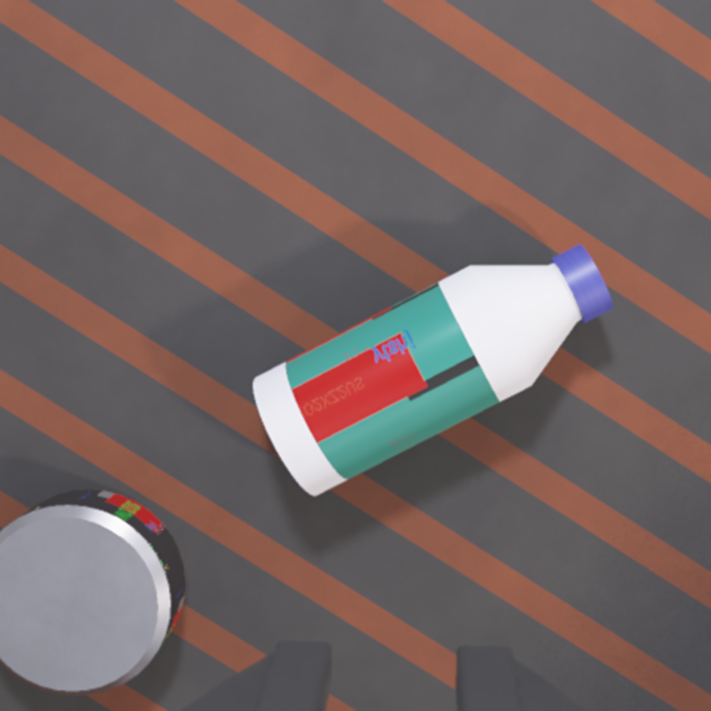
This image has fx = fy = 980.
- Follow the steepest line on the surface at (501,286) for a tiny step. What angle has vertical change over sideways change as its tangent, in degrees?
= 48
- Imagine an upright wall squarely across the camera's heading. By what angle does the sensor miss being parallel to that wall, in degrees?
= 82
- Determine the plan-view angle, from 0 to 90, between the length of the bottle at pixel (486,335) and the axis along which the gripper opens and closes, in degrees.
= 29
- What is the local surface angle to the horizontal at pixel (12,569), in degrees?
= 0
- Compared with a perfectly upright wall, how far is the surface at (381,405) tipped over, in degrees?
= 83
